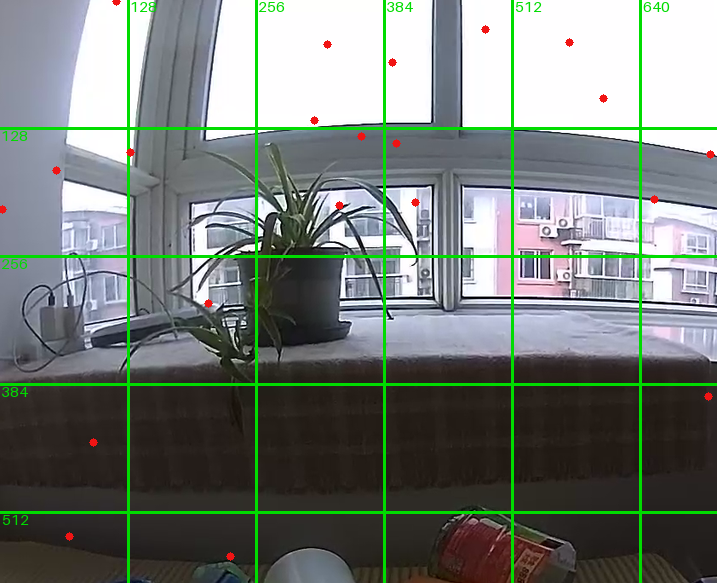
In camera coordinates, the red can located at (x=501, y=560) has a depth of 0.33 meters.
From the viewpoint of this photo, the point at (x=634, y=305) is 1.23 meters away.
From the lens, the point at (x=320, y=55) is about 1.30 meters away.
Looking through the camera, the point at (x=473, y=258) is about 1.28 meters away.
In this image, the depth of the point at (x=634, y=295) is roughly 1.25 meters.
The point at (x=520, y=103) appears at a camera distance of 1.27 meters.
